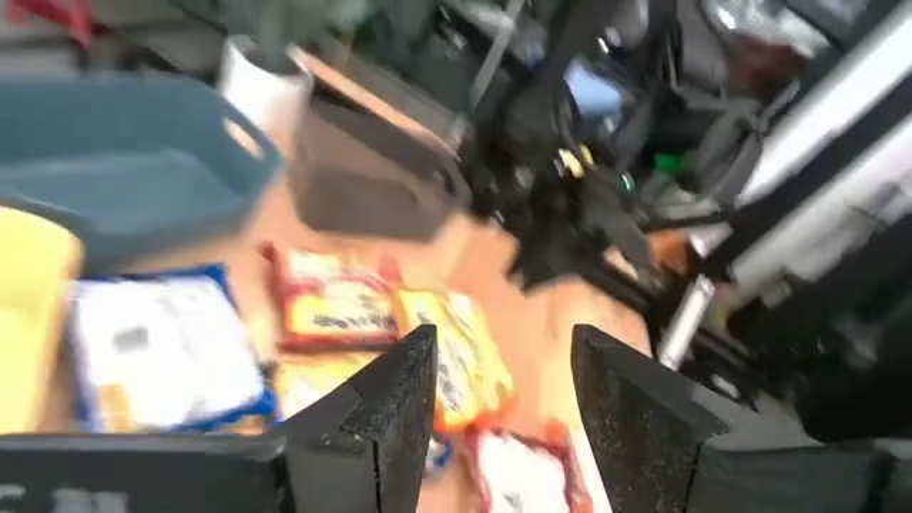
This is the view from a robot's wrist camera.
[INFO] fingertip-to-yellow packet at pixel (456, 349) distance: 320 millimeters.
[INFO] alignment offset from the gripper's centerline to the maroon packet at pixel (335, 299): 119 millimeters left, 112 millimeters down.
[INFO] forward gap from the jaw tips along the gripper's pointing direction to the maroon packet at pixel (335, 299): 266 millimeters.
